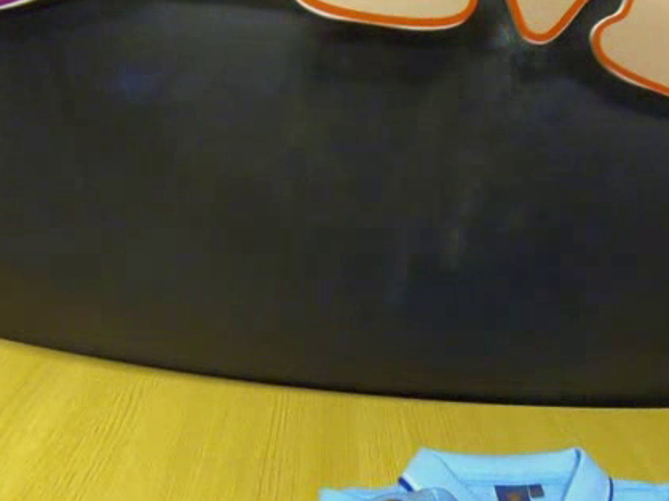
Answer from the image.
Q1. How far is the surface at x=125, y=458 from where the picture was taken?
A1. I'd say 30.9 cm.

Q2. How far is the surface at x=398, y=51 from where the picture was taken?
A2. I'd say 29.5 cm.

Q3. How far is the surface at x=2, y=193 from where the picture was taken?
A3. I'd say 33.2 cm.

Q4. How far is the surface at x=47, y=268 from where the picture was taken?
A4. I'd say 36.3 cm.

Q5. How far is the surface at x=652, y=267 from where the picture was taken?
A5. I'd say 35.6 cm.

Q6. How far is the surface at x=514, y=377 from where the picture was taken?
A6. I'd say 40.8 cm.

